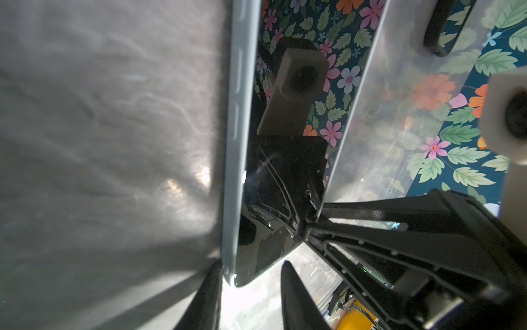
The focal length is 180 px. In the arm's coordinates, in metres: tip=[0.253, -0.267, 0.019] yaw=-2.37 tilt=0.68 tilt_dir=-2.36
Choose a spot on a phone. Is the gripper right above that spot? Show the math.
Phone: at (257, 171)
Where the gripper would land: (246, 266)
Error right in the picture ≈ 0.008 m
Error up in the picture ≈ 0.050 m
Picture right, in the arm's axes = (cos(yaw), sin(yaw)) = (cos(-2.37), sin(-2.37)) = (-0.717, -0.697)
Picture up, in the arm's axes = (-sin(yaw), cos(yaw)) = (0.697, -0.717)
Move = error right · picture right + error up · picture up = 0.008 · (-0.717, -0.697) + 0.050 · (0.697, -0.717) = (0.029, -0.041) m
New position = tip + move = (0.253, -0.267) + (0.029, -0.041) = (0.282, -0.308) m
Distance to move = √(0.029² + (-0.041)²) = 0.050 m
Lined up (within 0.02 m)? 0.050 ≥ 0.02, so no
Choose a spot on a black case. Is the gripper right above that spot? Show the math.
Black case: at (445, 28)
Where the gripper would land: (246, 266)
Error right in the picture ≈ 0.196 m
Error up in the picture ≈ 0.116 m
Picture right, in the arm's axes = (cos(yaw), sin(yaw)) = (cos(-2.37), sin(-2.37)) = (-0.717, -0.697)
Picture up, in the arm's axes = (-sin(yaw), cos(yaw)) = (0.697, -0.717)
Move = error right · picture right + error up · picture up = 0.196 · (-0.717, -0.697) + 0.116 · (0.697, -0.717) = (-0.060, -0.220) m
New position = tip + move = (0.253, -0.267) + (-0.060, -0.220) = (0.193, -0.487) m
Distance to move = √((-0.060)² + (-0.220)²) = 0.228 m
Lined up (within 0.02 m)? 0.228 ≥ 0.02, so no
